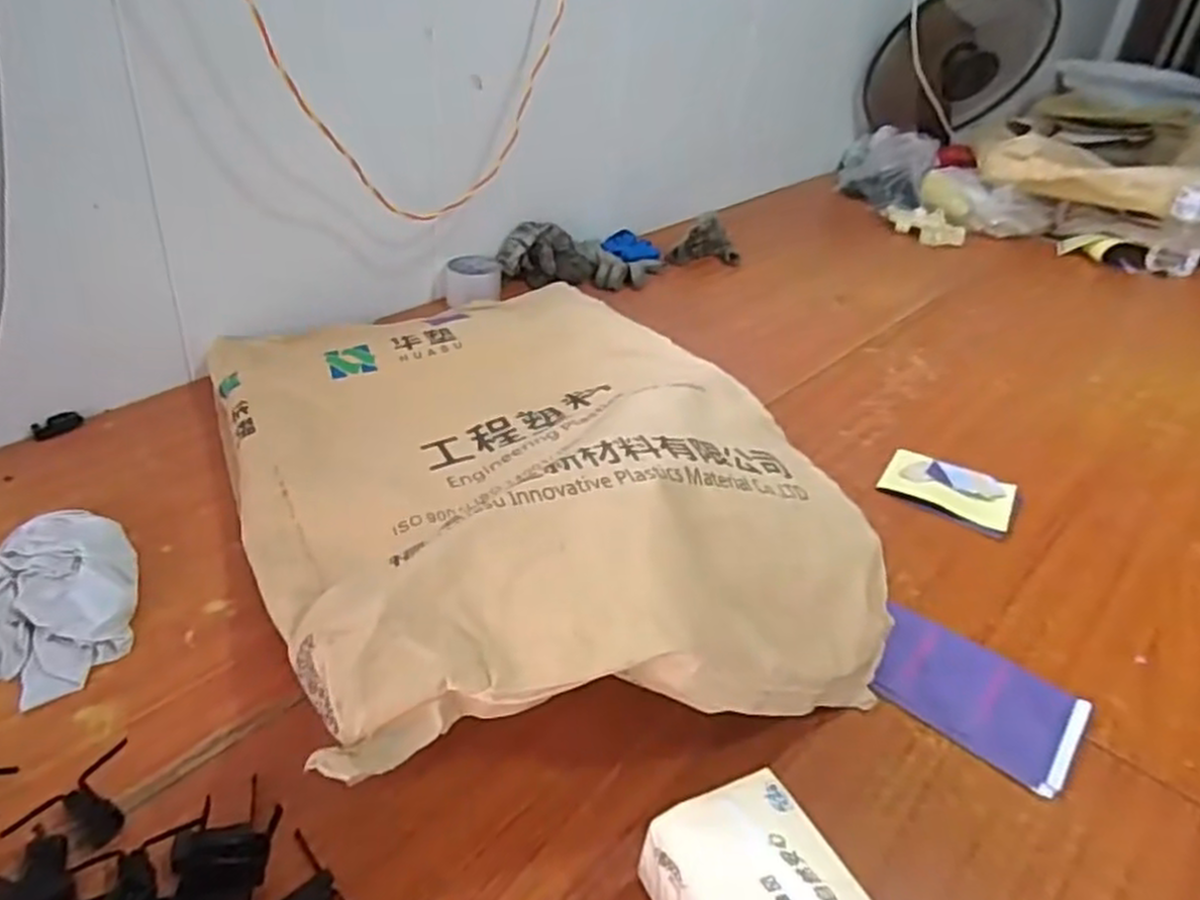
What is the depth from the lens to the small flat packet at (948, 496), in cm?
81.2
